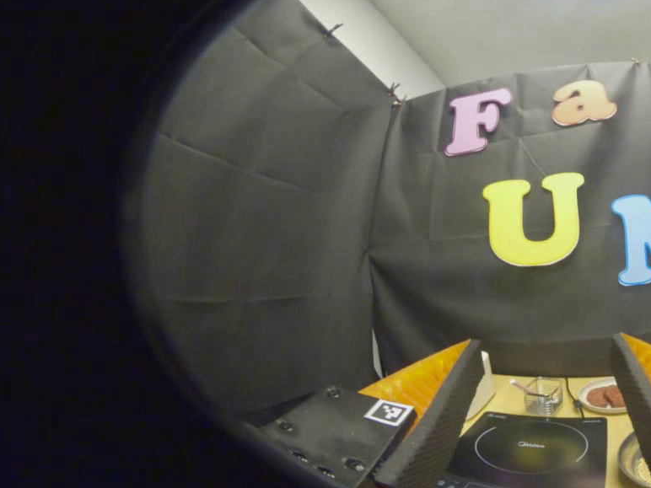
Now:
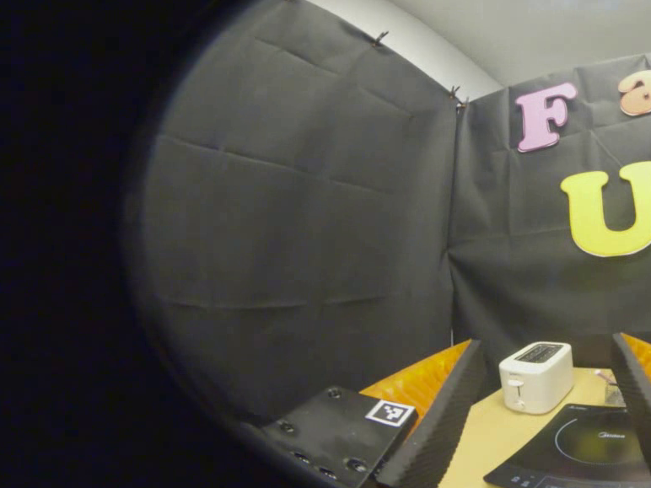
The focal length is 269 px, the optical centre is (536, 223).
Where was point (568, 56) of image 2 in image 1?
[515, 60]
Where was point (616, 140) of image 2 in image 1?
[543, 149]
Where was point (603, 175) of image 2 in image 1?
[525, 184]
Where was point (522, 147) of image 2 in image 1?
[449, 150]
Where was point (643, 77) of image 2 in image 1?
[581, 88]
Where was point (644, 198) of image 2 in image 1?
[565, 209]
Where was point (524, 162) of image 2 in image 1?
[450, 166]
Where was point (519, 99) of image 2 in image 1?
[453, 102]
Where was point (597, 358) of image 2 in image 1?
[518, 366]
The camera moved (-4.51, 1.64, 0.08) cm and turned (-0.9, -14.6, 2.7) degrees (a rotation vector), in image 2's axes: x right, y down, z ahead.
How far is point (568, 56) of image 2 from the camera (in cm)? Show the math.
In image 1: (515, 60)
Lens distortion: too large to triangulate
Estimated depth ≈ 222.0 cm
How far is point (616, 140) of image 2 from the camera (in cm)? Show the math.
In image 1: (543, 149)
Lens distortion: too large to triangulate
Estimated depth ≈ 93.0 cm
